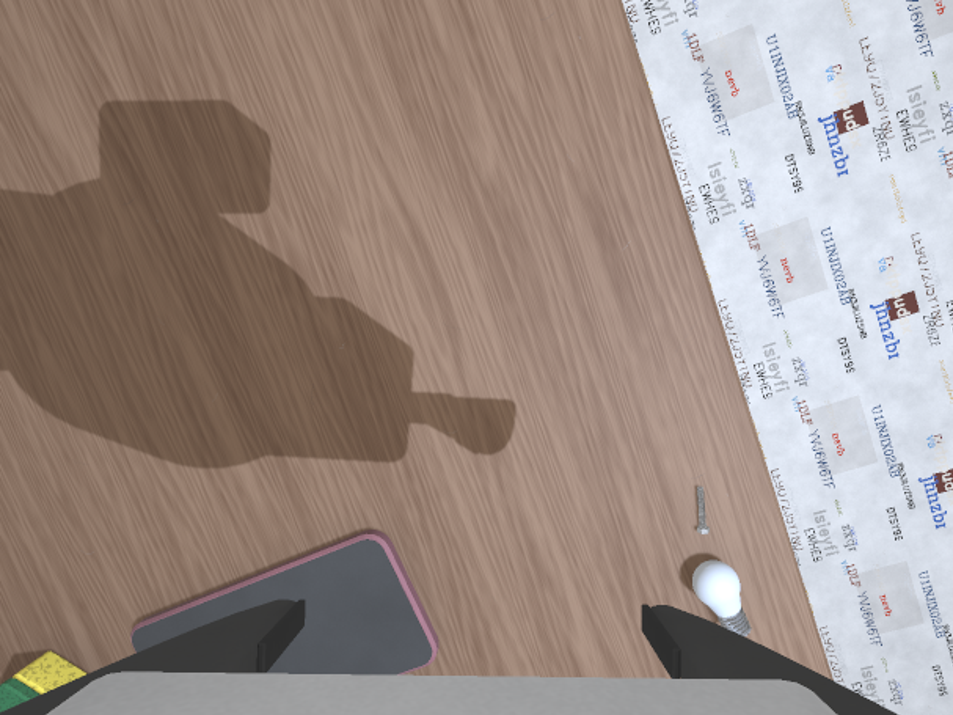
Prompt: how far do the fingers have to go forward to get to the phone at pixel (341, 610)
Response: 0.145 meters

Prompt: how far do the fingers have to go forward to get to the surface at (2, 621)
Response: 0.181 meters

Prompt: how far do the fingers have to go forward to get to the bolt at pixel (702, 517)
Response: 0.119 meters

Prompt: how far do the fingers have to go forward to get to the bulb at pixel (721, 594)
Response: 0.108 meters

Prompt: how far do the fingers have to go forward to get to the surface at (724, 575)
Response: 0.110 meters

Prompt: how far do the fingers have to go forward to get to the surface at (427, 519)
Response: 0.140 meters

